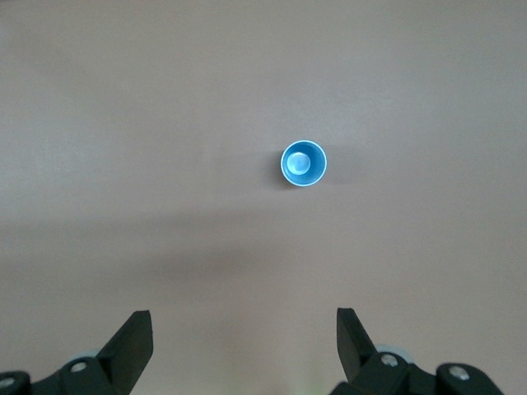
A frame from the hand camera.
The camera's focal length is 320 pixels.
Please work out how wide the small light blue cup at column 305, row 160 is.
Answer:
Around 0.086 metres across.
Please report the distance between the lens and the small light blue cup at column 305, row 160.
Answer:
Its depth is about 0.631 metres.
